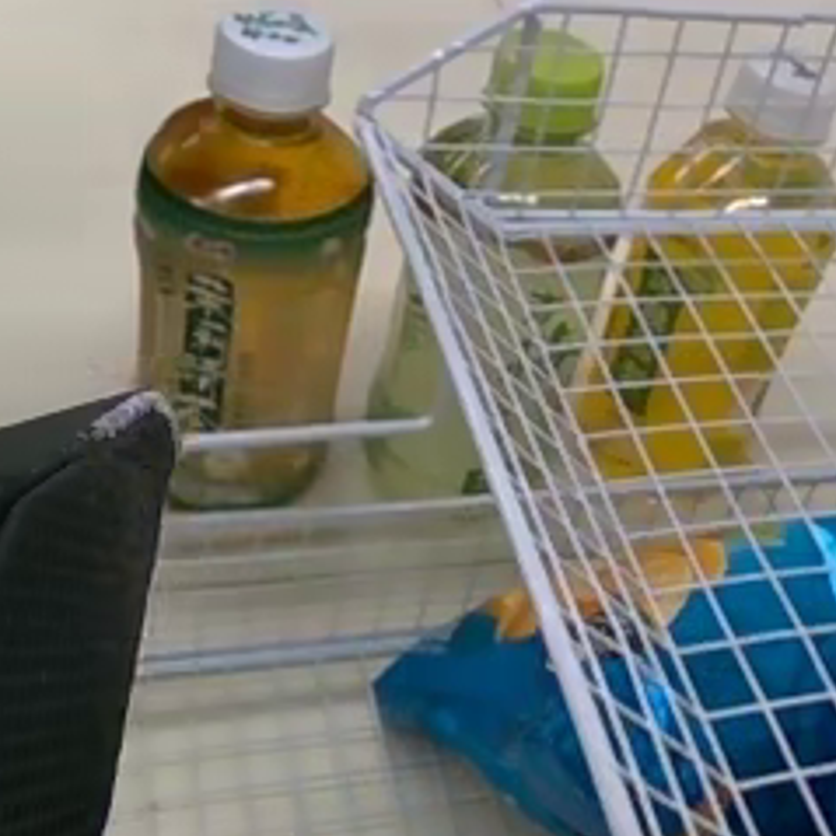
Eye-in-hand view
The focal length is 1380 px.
Would a finger opening of 40mm be too small for the white cap seen at column 274, row 54?
Answer: No
Compared with the white cap seen at column 274, row 54, is the yellow bottle further right or left in the photo?
Answer: Right
Which way does the white cap seen at column 274, row 54 have to go in the picture to reach the yellow bottle? Up or down?
Answer: Down
